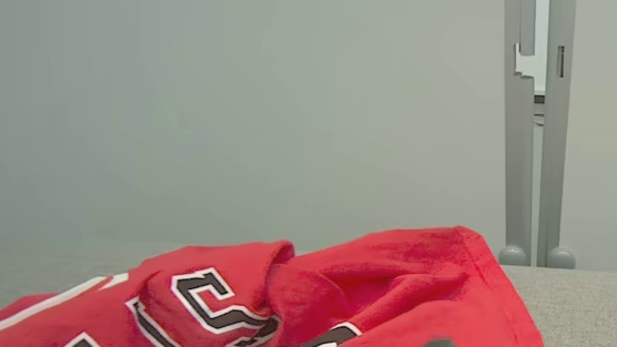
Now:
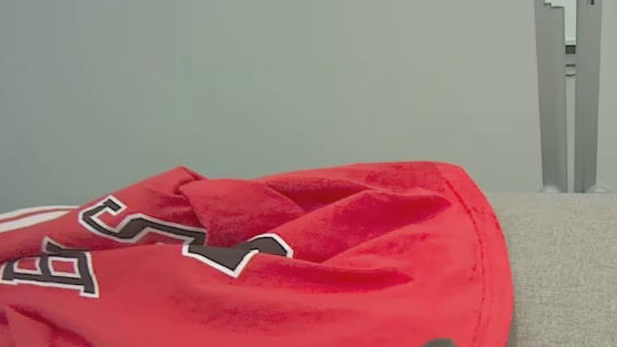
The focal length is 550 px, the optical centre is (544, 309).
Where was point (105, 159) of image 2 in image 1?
[53, 191]
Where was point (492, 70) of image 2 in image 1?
[459, 130]
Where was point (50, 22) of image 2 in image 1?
[6, 51]
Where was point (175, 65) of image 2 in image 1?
[135, 103]
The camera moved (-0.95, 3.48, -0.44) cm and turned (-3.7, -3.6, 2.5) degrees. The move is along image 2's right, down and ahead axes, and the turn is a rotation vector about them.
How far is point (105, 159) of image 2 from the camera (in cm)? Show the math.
Match in image 1: (53, 191)
Lens distortion: too large to triangulate
Estimated depth ≈ 81.0 cm
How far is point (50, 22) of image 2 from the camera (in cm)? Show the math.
Match in image 1: (6, 51)
Lens distortion: too large to triangulate
Estimated depth ≈ 70.1 cm
